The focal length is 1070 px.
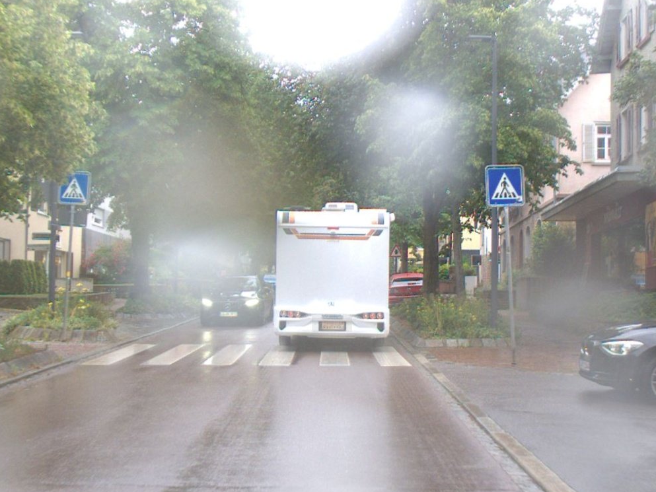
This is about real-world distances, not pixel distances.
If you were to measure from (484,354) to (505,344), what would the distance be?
8.13ft

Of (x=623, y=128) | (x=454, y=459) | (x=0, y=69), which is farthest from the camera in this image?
(x=623, y=128)

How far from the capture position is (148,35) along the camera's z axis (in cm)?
3239

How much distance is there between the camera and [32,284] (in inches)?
1633

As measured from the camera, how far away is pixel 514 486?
7.64 meters

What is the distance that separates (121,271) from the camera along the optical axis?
2225 inches

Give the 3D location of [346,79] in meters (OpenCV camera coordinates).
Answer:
(0.51, -4.30, 29.02)

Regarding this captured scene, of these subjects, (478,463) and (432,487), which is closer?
(432,487)

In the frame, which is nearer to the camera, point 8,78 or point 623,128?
point 8,78

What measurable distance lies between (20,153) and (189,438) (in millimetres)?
8055

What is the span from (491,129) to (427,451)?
16.0m

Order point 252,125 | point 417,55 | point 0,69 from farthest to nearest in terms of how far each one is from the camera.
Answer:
1. point 252,125
2. point 417,55
3. point 0,69

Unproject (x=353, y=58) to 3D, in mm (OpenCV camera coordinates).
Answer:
(682, -4902, 29361)

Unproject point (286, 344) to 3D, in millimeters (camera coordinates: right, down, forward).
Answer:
(-792, 1794, 20311)

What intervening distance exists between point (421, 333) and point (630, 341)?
11072mm

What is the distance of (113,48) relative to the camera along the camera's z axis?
32.5 metres

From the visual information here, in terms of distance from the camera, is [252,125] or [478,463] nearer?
[478,463]

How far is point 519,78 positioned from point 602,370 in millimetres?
12317

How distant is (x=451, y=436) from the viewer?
9854 mm

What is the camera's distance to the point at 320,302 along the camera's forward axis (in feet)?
66.6

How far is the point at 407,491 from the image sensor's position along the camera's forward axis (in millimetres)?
7358

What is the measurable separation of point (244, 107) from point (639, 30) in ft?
43.1

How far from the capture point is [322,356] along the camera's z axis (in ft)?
64.6
